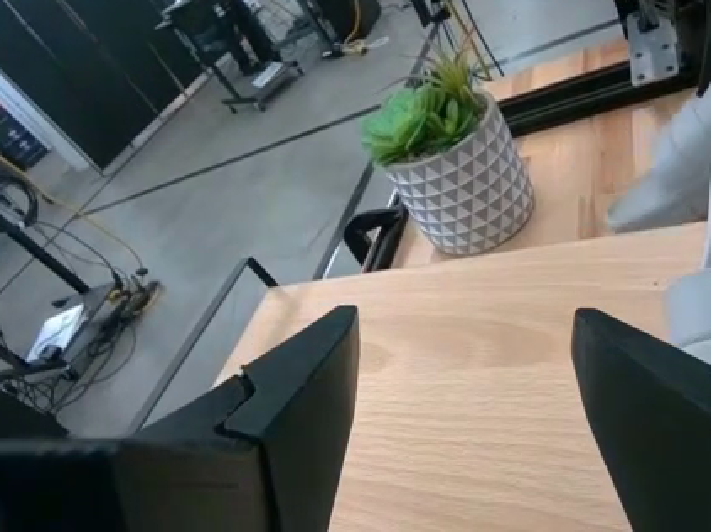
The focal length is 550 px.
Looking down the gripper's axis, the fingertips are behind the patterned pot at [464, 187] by 40.0 cm.
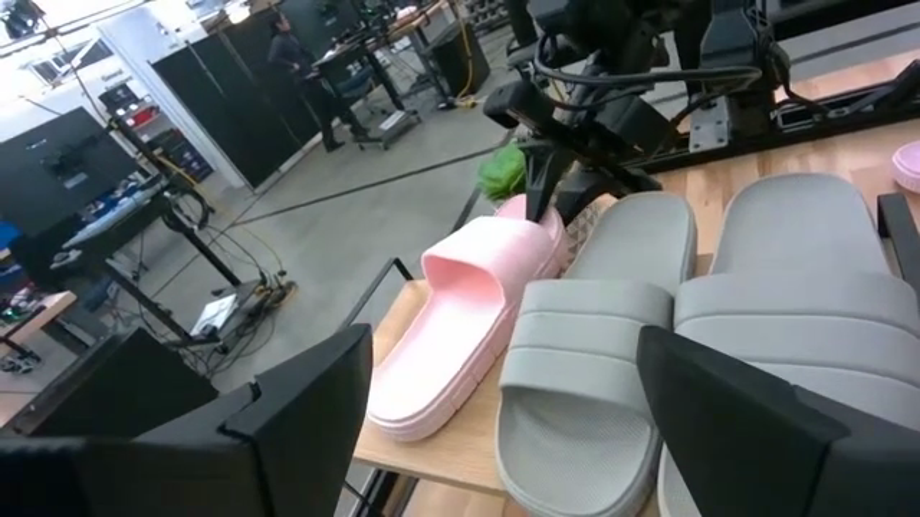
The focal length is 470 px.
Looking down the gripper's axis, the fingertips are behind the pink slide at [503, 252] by 28.4 cm.
